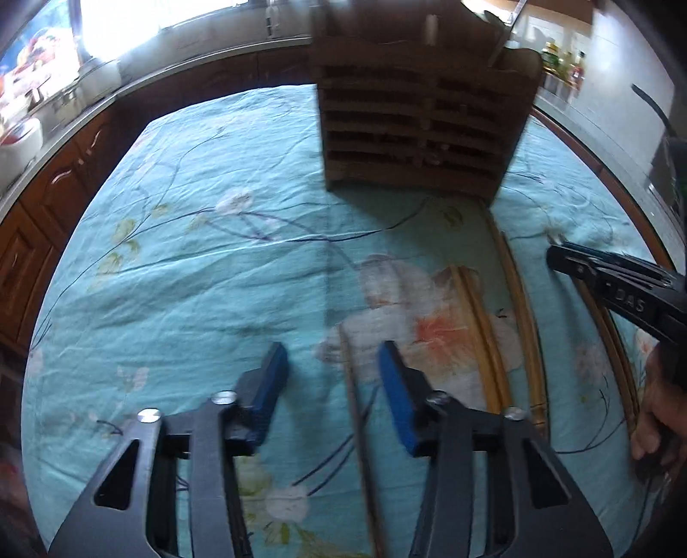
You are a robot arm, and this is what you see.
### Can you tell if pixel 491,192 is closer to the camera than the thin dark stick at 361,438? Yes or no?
No.

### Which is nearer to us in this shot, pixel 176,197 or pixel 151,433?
Pixel 151,433.

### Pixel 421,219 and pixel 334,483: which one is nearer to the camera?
Pixel 334,483.

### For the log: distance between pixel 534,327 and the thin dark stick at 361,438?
12.0 centimetres.

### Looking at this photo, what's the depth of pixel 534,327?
12.4 centimetres.

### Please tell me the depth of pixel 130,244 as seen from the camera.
16.9 centimetres.

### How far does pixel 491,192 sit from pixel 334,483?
21.9 centimetres.

